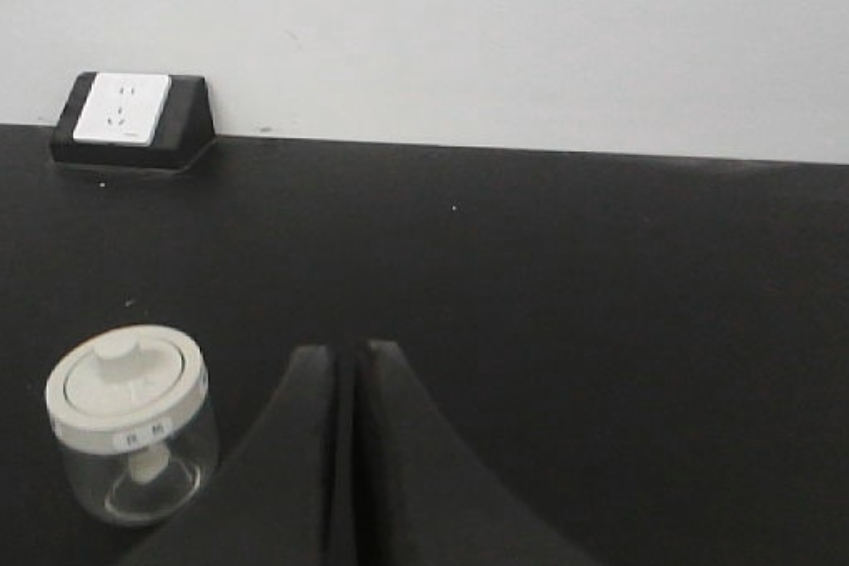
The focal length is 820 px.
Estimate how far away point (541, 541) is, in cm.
7.2
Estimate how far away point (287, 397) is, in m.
0.099
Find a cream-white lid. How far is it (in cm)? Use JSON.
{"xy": [129, 388], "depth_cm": 41.4}
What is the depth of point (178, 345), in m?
0.445
